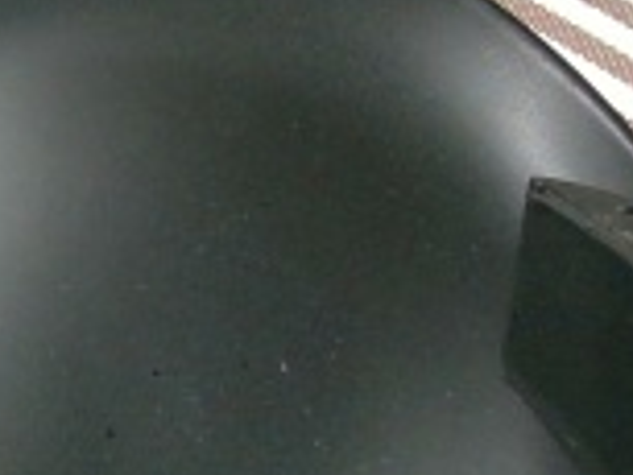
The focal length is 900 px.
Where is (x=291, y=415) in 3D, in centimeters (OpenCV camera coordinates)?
(-0.5, 3.1, 16.2)

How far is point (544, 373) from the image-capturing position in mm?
102

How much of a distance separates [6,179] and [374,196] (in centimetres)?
7.4

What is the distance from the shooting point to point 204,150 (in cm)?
17.9

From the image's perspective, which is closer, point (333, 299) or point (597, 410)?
point (597, 410)

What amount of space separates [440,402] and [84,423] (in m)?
0.07

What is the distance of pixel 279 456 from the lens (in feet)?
0.52

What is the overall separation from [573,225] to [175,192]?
0.09m

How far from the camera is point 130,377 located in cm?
15.3

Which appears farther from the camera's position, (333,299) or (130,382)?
(333,299)

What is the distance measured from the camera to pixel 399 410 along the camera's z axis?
171 millimetres

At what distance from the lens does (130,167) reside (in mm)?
171

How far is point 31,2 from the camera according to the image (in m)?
0.17

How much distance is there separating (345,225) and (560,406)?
8.8 centimetres

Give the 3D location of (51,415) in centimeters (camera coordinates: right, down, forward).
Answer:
(-4.3, 3.0, 14.4)

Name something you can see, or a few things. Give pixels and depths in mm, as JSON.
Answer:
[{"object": "large black plate", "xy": [134, 179], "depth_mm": 170}]

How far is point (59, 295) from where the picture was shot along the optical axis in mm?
154

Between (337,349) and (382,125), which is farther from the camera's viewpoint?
(382,125)
